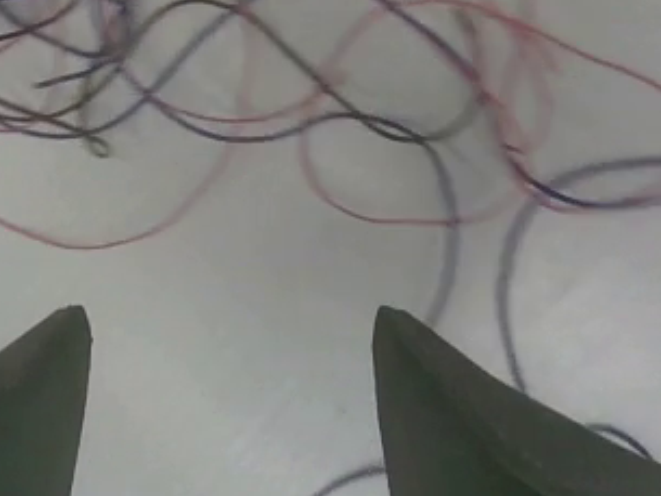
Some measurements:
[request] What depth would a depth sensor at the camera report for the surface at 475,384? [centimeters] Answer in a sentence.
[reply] It's about 11.1 cm away.
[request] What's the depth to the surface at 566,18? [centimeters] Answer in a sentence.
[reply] I'd say 27.7 cm.
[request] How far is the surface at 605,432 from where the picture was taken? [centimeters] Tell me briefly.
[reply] 28.7 cm from the camera.
